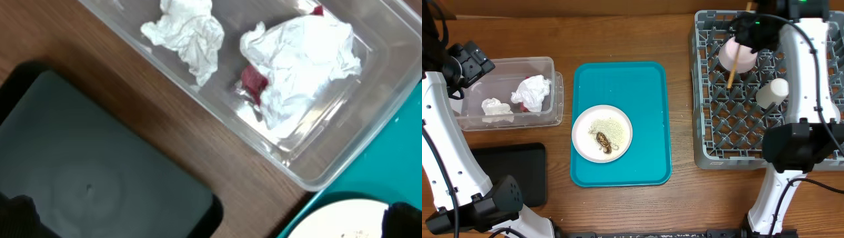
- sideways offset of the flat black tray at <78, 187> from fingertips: left by 154 mm
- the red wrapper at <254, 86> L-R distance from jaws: right by 43 mm
